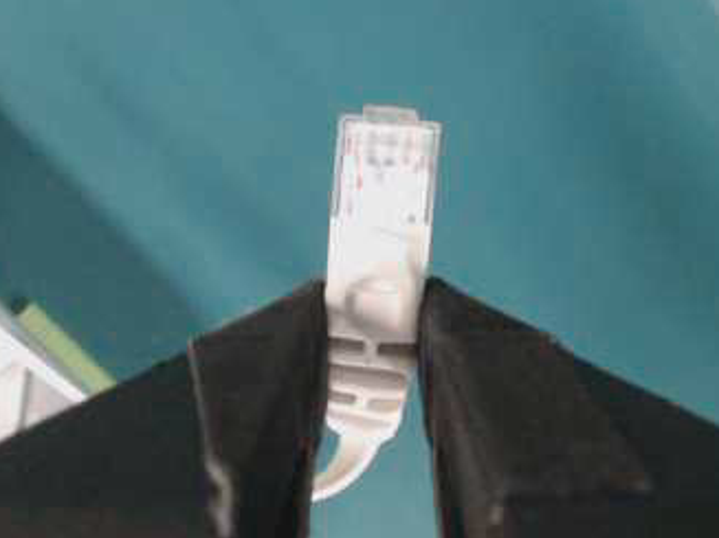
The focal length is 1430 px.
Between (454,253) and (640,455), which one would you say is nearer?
(640,455)

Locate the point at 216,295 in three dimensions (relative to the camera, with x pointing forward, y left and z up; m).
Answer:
(0.236, 0.024, -0.004)

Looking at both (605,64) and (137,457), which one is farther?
(605,64)

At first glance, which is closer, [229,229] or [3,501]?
[3,501]

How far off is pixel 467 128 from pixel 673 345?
0.176 feet

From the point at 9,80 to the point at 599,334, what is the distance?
10.9 cm

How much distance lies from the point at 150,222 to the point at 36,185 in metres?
0.019

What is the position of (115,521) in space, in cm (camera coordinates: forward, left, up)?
(8.2, 1.4, -1.4)

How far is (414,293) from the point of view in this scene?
0.153 m

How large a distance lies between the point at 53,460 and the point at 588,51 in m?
0.182

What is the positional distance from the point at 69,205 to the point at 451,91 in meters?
0.068

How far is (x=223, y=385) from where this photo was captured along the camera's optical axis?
0.109m

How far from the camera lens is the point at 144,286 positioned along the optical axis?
0.766 feet

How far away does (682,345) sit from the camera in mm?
254

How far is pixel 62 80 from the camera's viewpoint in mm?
233

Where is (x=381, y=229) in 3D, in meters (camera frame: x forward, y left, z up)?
(0.154, -0.002, 0.004)

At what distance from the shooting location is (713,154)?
25.9 cm

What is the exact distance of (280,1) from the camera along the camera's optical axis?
0.243 meters

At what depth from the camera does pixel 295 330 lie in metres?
0.129

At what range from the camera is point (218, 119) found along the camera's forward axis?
0.238m
